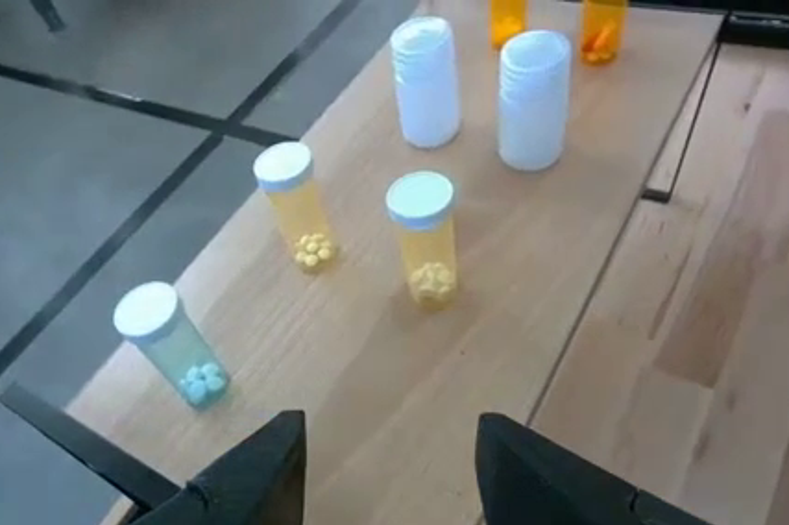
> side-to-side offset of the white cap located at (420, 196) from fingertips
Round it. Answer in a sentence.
The left-right offset of the white cap located at (420, 196) with respect to the end effector is 2 cm right.
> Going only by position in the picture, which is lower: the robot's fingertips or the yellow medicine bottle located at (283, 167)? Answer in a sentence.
The robot's fingertips are lower in the picture.
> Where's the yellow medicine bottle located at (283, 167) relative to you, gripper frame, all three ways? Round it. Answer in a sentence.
Reaching the yellow medicine bottle located at (283, 167) means the fingers travel 4 cm left, 4 cm up and 18 cm forward.
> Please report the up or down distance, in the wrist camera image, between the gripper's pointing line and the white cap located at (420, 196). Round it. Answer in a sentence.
The end-effector-frame vertical offset from the gripper line to the white cap located at (420, 196) comes out to 3 cm up.
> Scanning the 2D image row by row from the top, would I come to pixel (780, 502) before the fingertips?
No.
